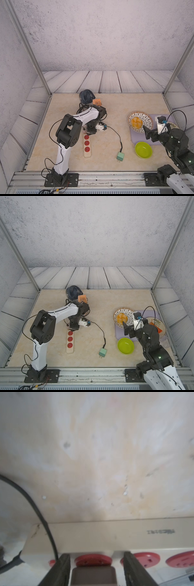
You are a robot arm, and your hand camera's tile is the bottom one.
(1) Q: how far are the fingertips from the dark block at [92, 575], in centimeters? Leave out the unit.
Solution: 1.5
